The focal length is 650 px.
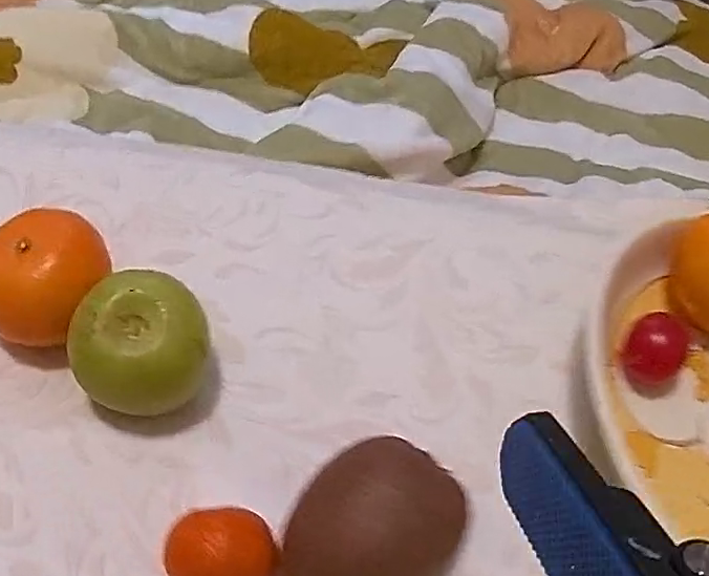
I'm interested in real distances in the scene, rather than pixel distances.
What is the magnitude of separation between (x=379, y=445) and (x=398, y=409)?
48mm

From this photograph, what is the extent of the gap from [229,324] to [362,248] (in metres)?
0.074

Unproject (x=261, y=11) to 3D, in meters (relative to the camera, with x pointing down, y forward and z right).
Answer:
(-0.318, 0.687, -0.099)

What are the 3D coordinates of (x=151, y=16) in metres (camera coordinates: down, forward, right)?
(-0.330, 0.702, -0.238)

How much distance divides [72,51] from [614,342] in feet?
2.099

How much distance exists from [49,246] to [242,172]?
12.5cm

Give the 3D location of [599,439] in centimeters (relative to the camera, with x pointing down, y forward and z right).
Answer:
(6.3, 25.2, 10.4)

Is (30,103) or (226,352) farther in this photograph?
(30,103)

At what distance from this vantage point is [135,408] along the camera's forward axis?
0.214 m

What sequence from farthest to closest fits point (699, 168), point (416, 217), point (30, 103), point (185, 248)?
point (699, 168)
point (30, 103)
point (416, 217)
point (185, 248)

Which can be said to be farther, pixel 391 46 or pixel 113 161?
pixel 391 46

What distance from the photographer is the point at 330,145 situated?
1.770 feet

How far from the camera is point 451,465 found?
0.782 feet

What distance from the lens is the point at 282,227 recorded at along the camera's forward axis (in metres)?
0.304

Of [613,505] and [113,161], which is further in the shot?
[113,161]

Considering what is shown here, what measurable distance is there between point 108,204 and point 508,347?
20.1 centimetres

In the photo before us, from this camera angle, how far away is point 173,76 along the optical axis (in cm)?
66.9

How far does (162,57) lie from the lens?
666 mm

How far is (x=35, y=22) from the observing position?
64.6cm

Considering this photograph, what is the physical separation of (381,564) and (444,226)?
180 millimetres

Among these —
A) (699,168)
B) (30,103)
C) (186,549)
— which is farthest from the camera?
(699,168)

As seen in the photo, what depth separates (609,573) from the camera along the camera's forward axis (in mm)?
78

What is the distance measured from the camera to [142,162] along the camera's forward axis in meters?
0.322
